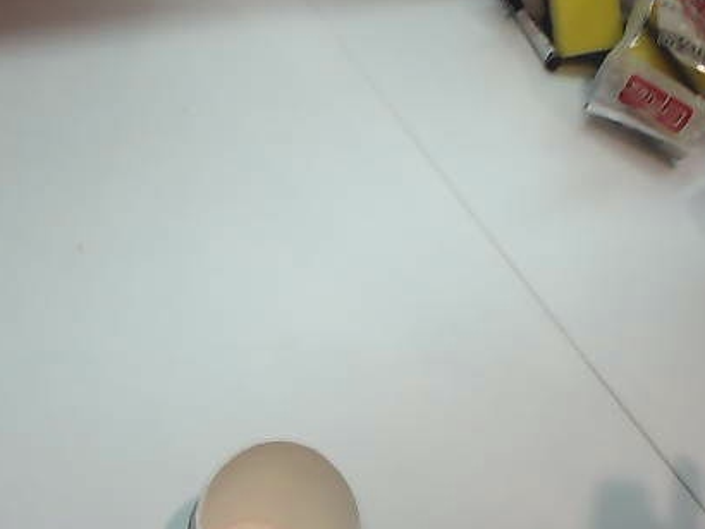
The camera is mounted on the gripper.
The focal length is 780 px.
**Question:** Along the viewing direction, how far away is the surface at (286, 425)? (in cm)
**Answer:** 49.8

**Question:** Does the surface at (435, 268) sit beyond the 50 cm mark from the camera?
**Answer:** yep

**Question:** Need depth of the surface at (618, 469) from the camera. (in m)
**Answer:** 0.554

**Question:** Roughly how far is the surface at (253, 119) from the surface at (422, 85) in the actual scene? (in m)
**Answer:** 0.183

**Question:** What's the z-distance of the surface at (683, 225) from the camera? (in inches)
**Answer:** 29.1

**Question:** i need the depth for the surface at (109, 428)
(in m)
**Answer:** 0.462

